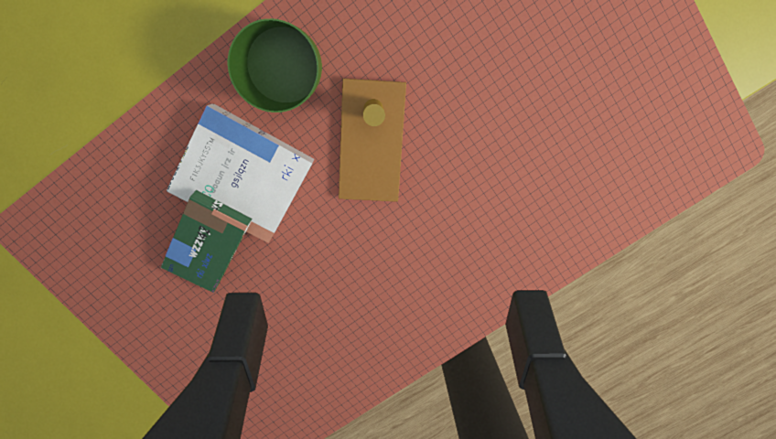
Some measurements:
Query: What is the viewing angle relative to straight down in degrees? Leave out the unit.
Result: 18
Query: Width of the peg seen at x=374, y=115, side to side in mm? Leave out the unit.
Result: 16
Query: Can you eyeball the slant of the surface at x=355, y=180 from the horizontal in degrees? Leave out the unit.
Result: 0
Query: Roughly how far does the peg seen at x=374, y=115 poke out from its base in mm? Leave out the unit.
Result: 49
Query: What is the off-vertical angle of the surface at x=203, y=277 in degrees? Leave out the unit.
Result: 74
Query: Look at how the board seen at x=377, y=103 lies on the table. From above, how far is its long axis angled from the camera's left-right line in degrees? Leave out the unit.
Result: 86
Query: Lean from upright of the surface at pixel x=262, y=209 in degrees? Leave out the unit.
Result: 90
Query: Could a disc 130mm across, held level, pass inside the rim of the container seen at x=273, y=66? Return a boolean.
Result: False
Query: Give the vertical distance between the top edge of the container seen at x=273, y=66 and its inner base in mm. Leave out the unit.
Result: 51
